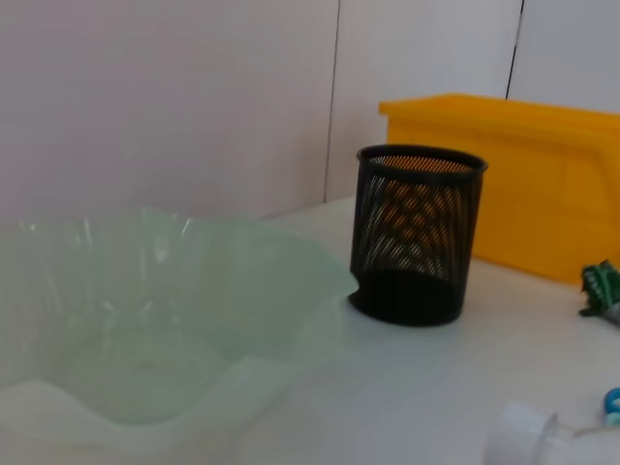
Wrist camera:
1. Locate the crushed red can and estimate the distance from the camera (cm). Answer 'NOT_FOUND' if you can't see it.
NOT_FOUND
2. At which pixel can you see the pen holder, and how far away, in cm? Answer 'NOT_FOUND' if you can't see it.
(417, 232), 36.0 centimetres
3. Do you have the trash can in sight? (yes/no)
yes
